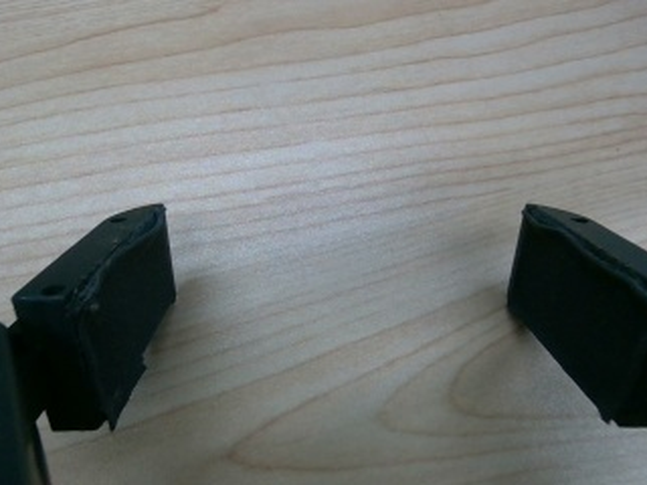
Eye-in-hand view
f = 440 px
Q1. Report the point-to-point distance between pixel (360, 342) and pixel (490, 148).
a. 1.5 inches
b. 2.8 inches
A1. b. 2.8 inches

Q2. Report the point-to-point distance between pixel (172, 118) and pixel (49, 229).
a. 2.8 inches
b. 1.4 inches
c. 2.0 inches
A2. c. 2.0 inches

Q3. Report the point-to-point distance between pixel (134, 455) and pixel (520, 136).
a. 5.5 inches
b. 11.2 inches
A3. a. 5.5 inches

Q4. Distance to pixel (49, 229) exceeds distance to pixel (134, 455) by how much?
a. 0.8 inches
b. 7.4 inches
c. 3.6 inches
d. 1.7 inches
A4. a. 0.8 inches

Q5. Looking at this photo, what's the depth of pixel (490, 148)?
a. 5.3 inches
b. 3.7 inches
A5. a. 5.3 inches

